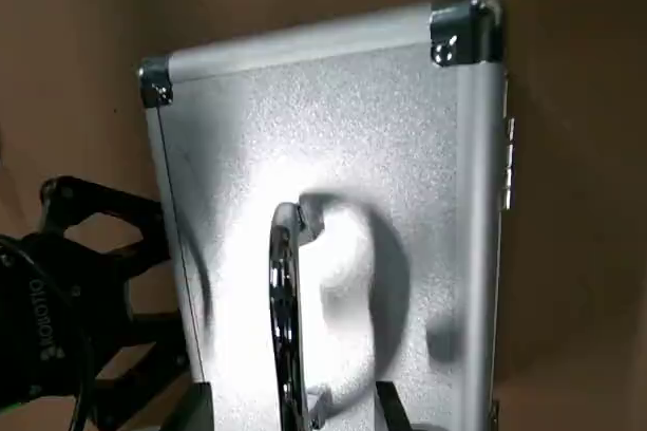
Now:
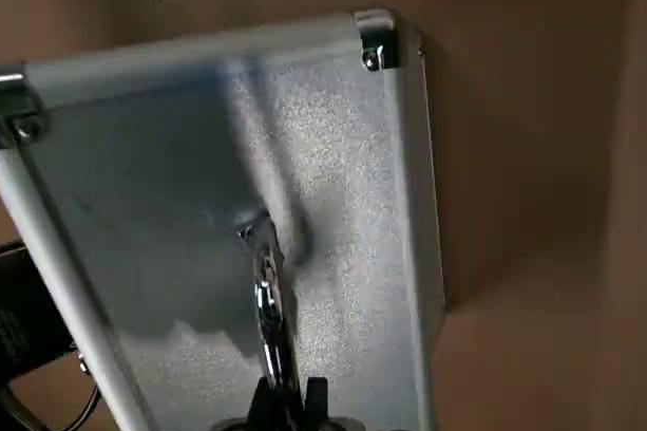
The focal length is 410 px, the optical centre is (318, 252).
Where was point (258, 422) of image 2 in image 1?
on the gripper
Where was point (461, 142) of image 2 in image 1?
[535, 190]
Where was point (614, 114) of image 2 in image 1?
out of view
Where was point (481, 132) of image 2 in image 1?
[560, 181]
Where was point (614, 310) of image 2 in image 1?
out of view
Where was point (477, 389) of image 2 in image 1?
out of view
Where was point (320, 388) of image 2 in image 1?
on the gripper
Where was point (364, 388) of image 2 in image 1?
out of view
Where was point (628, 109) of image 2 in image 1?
out of view
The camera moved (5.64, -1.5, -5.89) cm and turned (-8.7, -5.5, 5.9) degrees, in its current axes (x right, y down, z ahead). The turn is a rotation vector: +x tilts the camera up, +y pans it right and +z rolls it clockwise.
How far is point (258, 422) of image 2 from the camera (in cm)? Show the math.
Same point in image 1: it moves with the camera, so can't triangulate
Depth by eye ~ 11.6 cm
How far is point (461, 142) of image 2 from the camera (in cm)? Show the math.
Same point in image 1: (535, 190)
Lens distortion: small
With the camera's turn undone = (535, 190) rotated by (8.7, 5.5, -5.9) degrees = (587, 92)
Disparity in x = 587 - 461 = 126 px
Pixels from centre = 587 - 318 = 269 px
Depth = (focal length * move right - pixels from centre * move ahead) / disparity = (410 * 5.64 - 269 * (-5.89)) / 126 = (2312.4 - (-1584.41)) / 126 = 3896.81 / 126 = 30.9 cm
